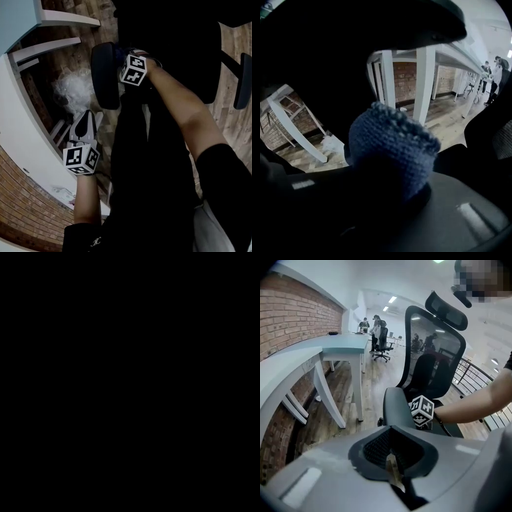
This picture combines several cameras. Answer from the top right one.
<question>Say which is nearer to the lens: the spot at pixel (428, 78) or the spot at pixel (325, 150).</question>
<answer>the spot at pixel (428, 78)</answer>
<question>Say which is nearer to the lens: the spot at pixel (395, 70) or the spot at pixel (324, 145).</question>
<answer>the spot at pixel (324, 145)</answer>
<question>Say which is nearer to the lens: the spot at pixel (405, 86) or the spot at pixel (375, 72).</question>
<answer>the spot at pixel (375, 72)</answer>
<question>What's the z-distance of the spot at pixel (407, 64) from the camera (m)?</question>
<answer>0.855 m</answer>
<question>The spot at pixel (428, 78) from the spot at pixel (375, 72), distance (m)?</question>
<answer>0.732 m</answer>
